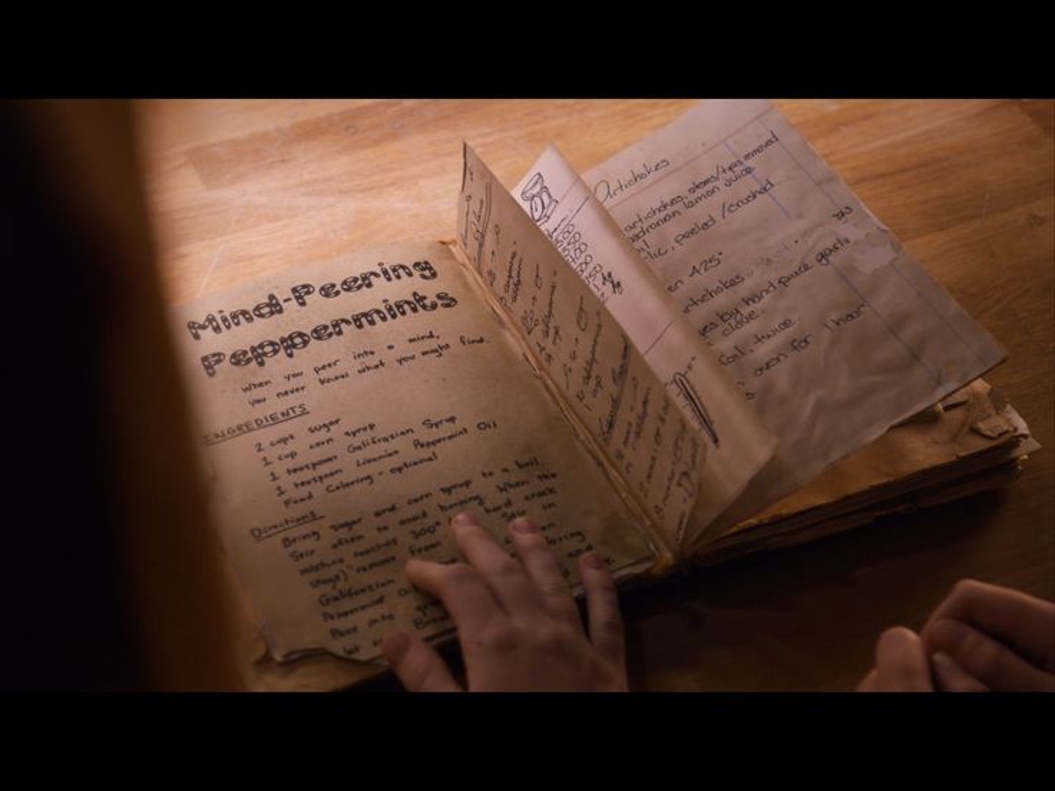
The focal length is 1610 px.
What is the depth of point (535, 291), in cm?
68.4
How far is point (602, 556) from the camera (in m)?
0.65
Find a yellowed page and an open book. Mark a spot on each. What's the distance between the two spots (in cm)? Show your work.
Yellowed page: at (379, 442), depth ≈ 67.3 cm
Open book: at (584, 383), depth ≈ 67.0 cm
Gap in the image plane ≈ 8.9 cm
Depth gap = 67.3 - 67.0 = 0.3 cm
Straight-line distance = √(gap in the image plane² + depth gap²) = √(8.9² + 0.3²) = 8.9 cm
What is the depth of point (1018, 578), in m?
0.66
